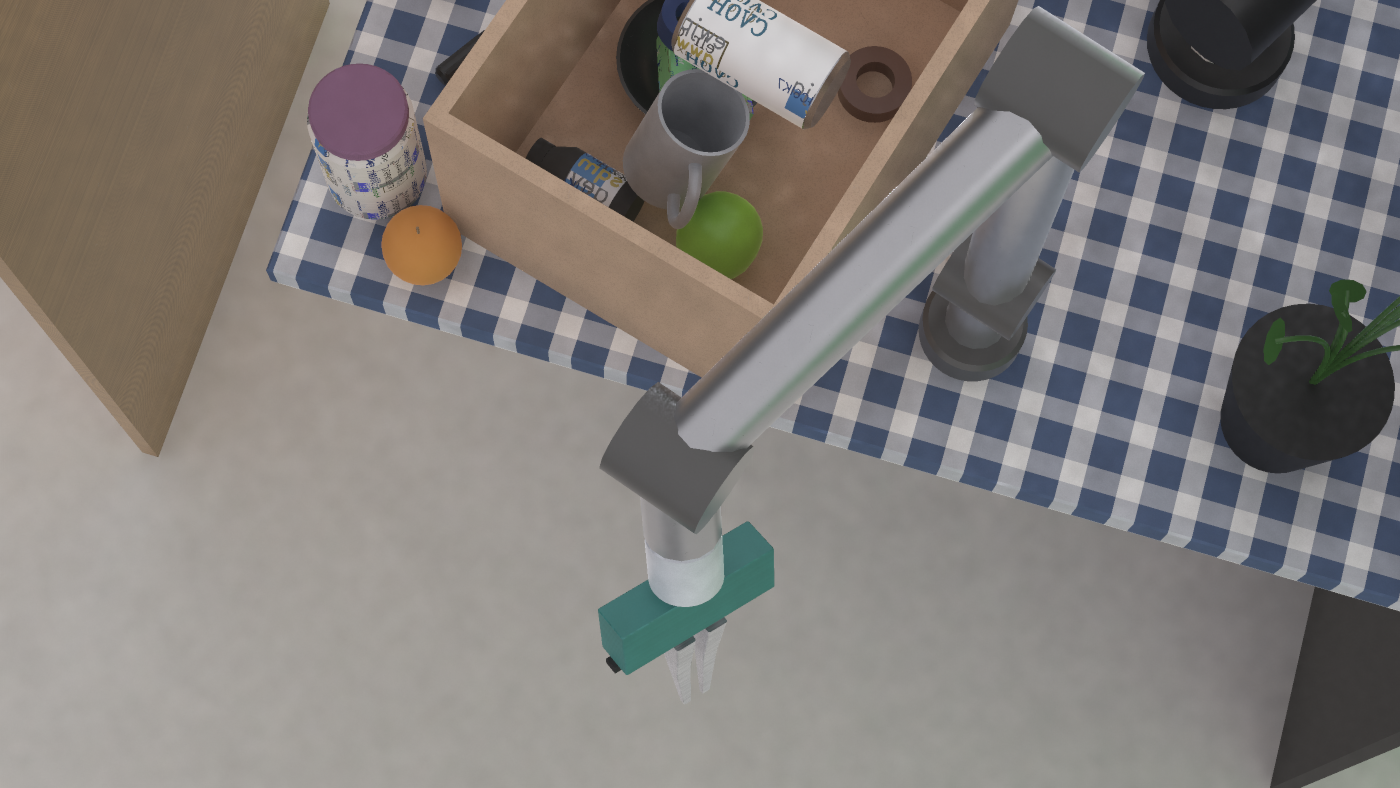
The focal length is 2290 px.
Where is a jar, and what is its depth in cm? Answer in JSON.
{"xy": [367, 141], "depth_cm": 173.1}
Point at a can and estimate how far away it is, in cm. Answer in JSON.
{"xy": [763, 56], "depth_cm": 168.1}
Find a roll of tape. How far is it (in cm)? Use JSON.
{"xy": [882, 65], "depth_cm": 188.9}
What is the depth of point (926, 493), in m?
2.69
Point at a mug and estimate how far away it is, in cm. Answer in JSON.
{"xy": [696, 125], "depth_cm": 180.1}
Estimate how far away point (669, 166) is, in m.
1.73
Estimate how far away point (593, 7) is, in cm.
185.0
